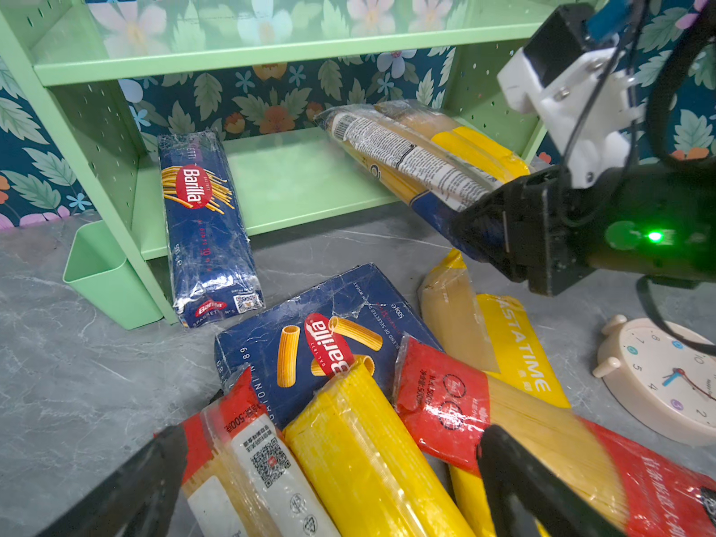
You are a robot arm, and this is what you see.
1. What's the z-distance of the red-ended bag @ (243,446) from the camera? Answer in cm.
21.3 cm
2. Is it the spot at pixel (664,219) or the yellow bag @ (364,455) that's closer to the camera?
The spot at pixel (664,219)
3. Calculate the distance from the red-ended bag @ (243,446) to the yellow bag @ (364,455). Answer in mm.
91 mm
